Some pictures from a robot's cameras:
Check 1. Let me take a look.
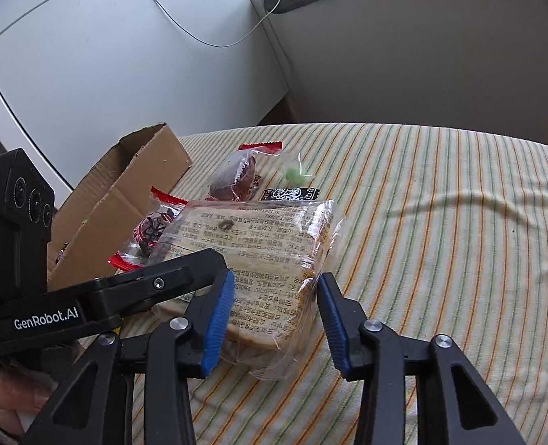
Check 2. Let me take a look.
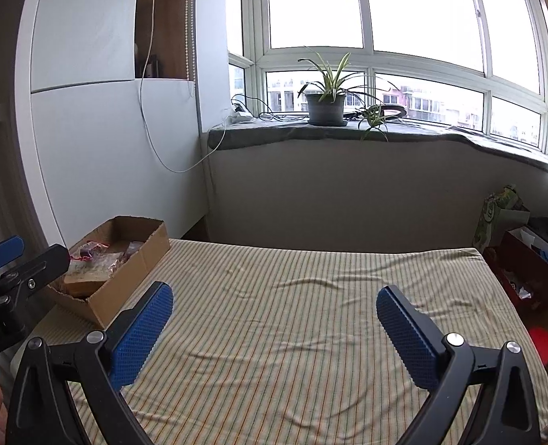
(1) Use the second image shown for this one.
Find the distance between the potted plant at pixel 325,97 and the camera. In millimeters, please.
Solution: 730 millimetres
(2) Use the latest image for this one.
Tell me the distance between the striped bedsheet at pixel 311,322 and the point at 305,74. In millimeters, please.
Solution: 1433 millimetres
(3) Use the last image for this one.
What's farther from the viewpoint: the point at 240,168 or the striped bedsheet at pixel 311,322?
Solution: the point at 240,168
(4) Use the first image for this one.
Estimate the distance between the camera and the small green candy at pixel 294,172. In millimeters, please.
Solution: 184 millimetres
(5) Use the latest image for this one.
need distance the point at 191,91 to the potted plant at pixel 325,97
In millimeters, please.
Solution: 458 millimetres
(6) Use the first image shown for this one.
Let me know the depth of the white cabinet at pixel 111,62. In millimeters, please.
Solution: 277 millimetres
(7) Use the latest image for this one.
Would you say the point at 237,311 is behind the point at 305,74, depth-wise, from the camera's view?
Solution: no
